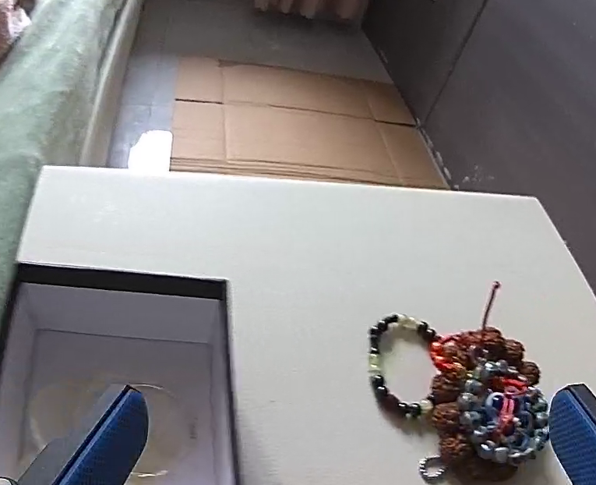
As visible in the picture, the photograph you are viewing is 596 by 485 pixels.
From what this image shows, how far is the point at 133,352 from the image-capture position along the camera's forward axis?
0.779 feet

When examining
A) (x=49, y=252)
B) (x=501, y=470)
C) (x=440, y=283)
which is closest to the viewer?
(x=501, y=470)

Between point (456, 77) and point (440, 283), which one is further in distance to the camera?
point (456, 77)

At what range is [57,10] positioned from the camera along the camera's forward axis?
46.8 cm

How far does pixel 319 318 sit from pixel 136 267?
11.4 cm

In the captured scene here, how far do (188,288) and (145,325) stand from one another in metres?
0.04

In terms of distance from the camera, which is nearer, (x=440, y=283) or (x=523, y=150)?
(x=440, y=283)

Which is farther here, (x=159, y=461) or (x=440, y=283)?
(x=440, y=283)

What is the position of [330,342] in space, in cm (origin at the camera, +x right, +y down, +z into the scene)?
(1.9, 5.9, 27.7)

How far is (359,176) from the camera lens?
110.0cm

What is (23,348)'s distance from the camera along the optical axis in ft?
0.66

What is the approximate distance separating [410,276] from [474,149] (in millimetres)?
851

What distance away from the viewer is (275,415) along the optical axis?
0.784ft

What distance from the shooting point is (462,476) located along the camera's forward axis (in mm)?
234

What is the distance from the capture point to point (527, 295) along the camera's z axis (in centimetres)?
33.9

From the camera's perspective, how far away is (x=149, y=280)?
0.21m

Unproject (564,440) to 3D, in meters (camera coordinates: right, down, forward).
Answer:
(0.059, 0.045, 0.090)

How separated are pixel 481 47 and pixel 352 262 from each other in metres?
0.95

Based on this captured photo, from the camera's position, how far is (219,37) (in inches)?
55.83

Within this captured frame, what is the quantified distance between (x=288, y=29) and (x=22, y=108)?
4.528 feet

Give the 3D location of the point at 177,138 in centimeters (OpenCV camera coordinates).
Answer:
(-27.6, -23.4, 104.8)

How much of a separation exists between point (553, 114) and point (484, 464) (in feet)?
2.62

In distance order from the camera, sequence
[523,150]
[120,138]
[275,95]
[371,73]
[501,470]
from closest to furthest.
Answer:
[501,470] < [523,150] < [120,138] < [275,95] < [371,73]
